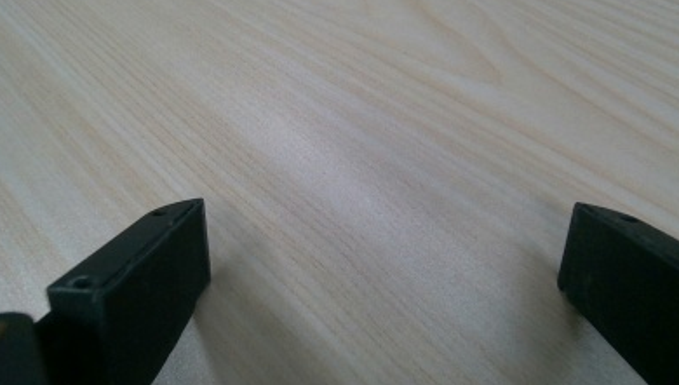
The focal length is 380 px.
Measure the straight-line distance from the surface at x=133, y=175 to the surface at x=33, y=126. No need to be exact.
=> 4 centimeters
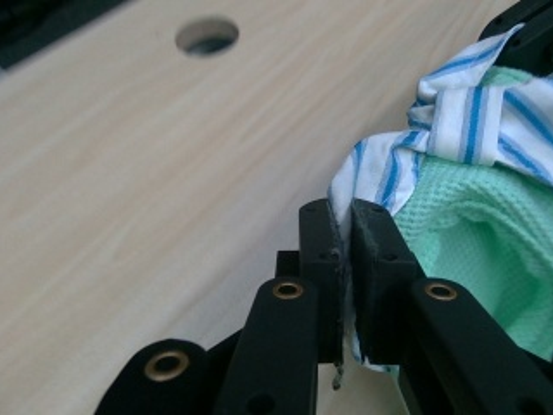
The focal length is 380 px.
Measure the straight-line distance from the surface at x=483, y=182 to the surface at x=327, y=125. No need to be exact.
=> 16 centimeters
